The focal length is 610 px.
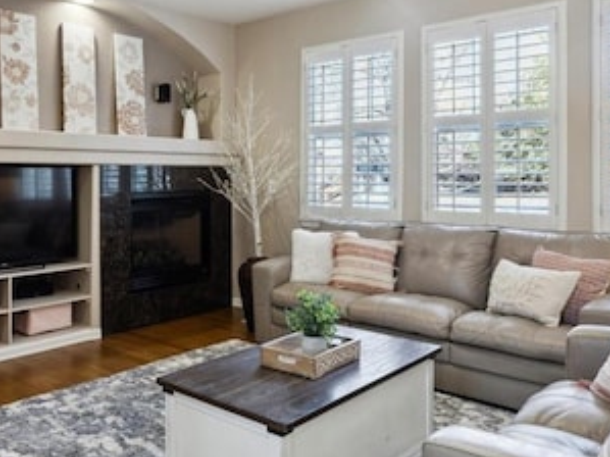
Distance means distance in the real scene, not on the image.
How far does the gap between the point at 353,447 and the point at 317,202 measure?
3.26 metres

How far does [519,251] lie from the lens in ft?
14.0

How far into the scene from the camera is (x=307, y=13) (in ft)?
18.1

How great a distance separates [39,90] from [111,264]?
4.95 feet

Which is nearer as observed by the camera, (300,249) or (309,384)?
(309,384)

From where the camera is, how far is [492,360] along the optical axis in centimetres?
367

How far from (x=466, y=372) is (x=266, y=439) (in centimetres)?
194

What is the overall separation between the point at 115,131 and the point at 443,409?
3320 mm

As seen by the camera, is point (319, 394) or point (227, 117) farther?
point (227, 117)

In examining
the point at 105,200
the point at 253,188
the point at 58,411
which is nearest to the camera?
the point at 58,411

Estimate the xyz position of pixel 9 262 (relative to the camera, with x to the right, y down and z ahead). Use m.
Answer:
(-2.12, 0.25, 4.05)

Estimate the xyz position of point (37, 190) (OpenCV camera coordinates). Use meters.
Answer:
(-1.99, -0.28, 4.23)

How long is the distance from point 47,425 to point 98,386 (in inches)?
23.3

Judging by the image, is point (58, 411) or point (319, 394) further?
point (58, 411)

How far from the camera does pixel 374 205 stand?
5259mm

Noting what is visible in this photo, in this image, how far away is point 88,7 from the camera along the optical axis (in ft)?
15.7

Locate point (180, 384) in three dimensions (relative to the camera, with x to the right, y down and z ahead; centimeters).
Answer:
(-49, 60, 235)

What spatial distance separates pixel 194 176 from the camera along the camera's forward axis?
552 cm

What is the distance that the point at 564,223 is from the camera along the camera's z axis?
14.8 ft

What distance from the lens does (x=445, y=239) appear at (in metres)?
4.48

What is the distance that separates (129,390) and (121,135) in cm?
219

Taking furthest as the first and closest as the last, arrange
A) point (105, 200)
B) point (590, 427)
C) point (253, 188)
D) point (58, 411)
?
point (253, 188) → point (105, 200) → point (58, 411) → point (590, 427)

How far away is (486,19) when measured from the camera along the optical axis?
467 centimetres
